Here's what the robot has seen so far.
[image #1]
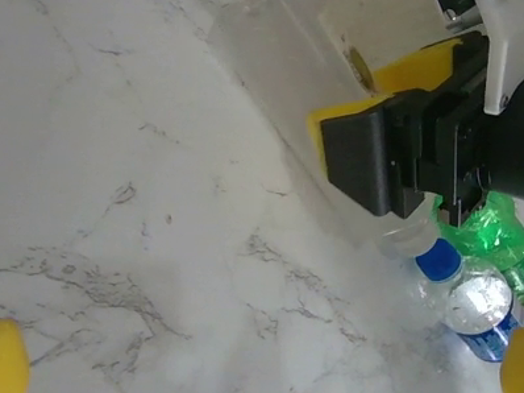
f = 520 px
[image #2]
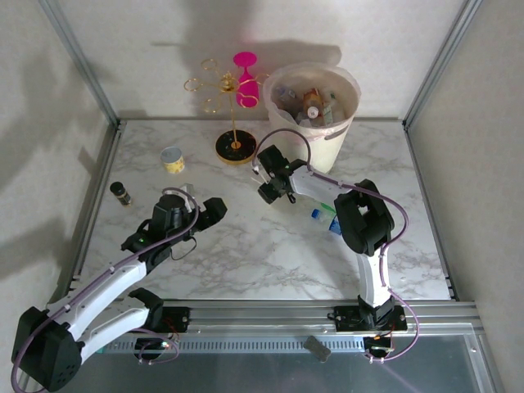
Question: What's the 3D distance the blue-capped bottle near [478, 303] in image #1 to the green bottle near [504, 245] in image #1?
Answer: 0.056 m.

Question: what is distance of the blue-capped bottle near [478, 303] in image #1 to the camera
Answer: 0.410 m.

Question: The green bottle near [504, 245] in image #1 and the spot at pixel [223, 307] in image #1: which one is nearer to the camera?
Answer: The spot at pixel [223, 307] in image #1.

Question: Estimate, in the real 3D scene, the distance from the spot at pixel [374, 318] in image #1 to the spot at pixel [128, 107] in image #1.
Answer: 0.228 m.

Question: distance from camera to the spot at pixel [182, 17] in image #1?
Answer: 0.288 m.

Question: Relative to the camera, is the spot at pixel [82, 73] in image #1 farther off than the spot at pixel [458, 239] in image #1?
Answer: No.

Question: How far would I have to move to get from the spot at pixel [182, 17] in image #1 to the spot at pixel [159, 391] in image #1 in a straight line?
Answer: 0.197 m.

